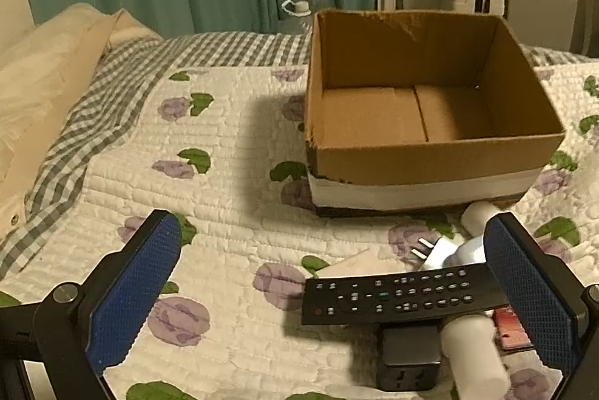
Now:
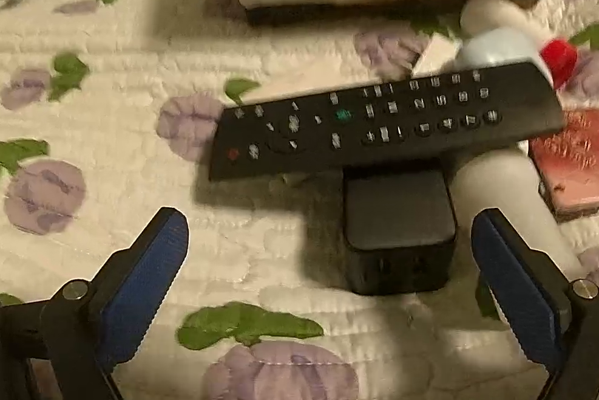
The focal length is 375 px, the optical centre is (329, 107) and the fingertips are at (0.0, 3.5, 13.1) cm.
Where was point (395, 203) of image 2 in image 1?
[409, 342]
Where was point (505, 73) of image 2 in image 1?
[480, 271]
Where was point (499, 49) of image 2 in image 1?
[482, 250]
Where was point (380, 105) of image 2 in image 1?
[405, 289]
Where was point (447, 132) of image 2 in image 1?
[442, 307]
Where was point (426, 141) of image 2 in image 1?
[430, 311]
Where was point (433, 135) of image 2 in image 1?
[434, 308]
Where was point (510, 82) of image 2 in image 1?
[483, 277]
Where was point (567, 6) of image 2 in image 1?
[543, 199]
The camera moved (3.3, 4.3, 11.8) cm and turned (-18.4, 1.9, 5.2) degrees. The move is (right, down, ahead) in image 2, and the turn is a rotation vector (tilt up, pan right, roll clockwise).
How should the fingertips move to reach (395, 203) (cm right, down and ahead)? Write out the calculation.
Match in image 1: (409, 342)
Lens distortion: too large to triangulate
Depth by eye ≈ 13.6 cm
Right of the camera ≈ 2.5 cm
Down from the camera ≈ 3.6 cm
Offset = (right, down, depth) − fingertips = (2.5, 3.6, 13.6) − (0.0, 3.5, 13.1) = (2.5, 0.1, 0.5) cm
If I closed now, would that point be between the fingertips? maybe
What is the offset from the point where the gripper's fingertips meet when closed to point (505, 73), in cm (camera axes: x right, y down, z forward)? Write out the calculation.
Match in image 1: (480, 271)
Lens distortion: too large to triangulate
Depth by eye ≈ 15.1 cm
Right of the camera ≈ 7.8 cm
Down from the camera ≈ -1.5 cm
Offset = (right, down, depth) − fingertips = (7.8, -1.5, 15.1) − (0.0, 3.5, 13.1) = (7.8, -5.0, 2.0) cm
If I closed now, would that point be between the fingertips? no
